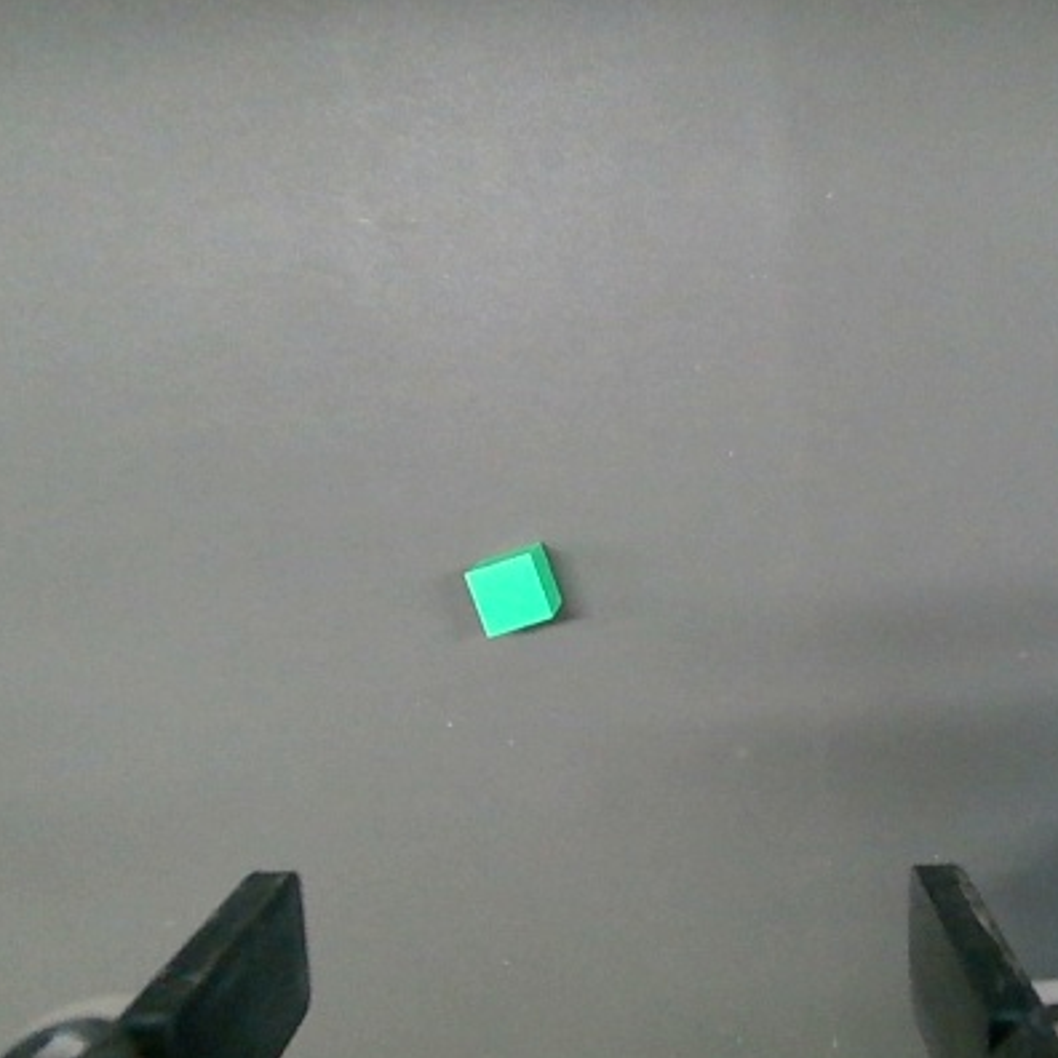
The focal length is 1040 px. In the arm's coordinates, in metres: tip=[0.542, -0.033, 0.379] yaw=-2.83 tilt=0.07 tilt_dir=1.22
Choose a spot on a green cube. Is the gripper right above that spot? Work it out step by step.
Green cube: at (516, 594)
Going straight down, the gripper lands at: (689, 558)
Error right in the image ≈ -0.086 m
Error up in the image ≈ -0.012 m
Image right, in the arm's axes = (cos(yaw), sin(yaw)) = (cos(-2.83), sin(-2.83)) = (-0.952, -0.307)
Image up, in the arm's axes = (-sin(yaw), cos(yaw)) = (0.307, -0.952)
Move = error right × image right + error up × image up = -0.086 × (-0.952, -0.307) + (-0.012) × (0.307, -0.952) = (0.078, 0.038) m
Goal = tip + move = (0.542, -0.033) + (0.078, 0.038) = (0.620, 0.005) m
Length of the move = √(0.078² + 0.038²) = 0.087 m
Lined up (within 0.02 m)? 0.087 ≥ 0.02, so no
